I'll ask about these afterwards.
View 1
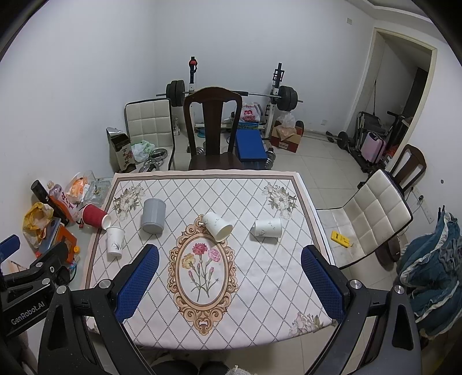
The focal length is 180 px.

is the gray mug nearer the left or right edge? left
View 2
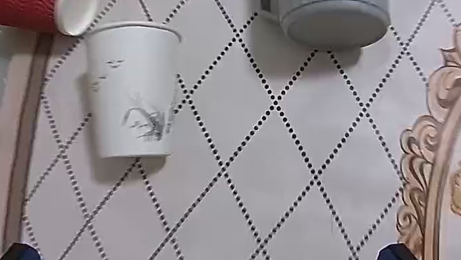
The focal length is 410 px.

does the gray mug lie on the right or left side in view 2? right
